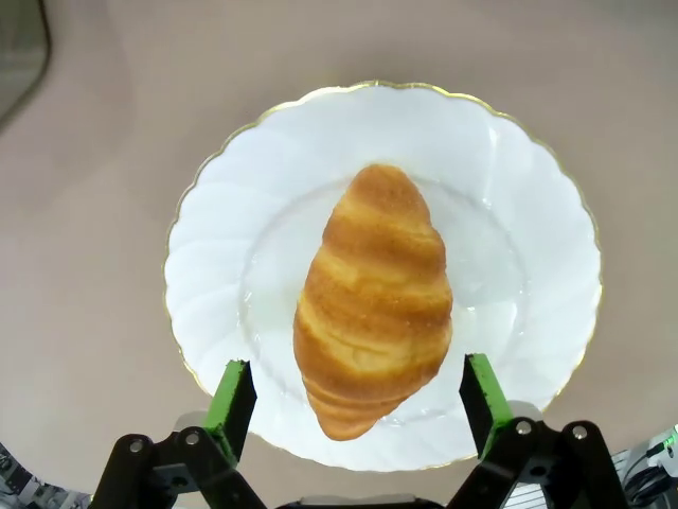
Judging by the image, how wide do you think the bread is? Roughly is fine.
6 cm.
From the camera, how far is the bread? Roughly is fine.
14 cm.
